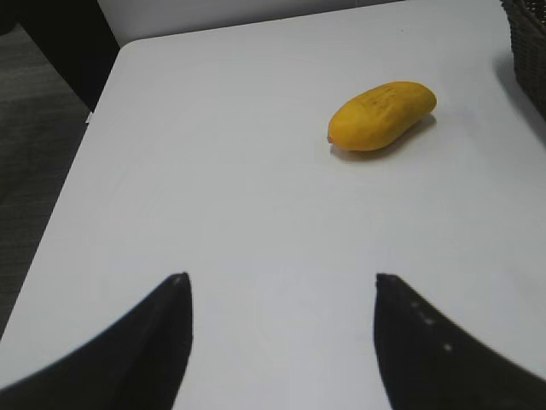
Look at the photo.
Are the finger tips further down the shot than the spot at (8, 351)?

No

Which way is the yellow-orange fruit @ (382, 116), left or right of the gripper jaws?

Right

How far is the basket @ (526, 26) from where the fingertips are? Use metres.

0.408 metres

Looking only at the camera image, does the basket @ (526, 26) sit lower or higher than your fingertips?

Higher

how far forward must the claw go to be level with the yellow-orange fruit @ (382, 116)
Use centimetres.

31.4 centimetres

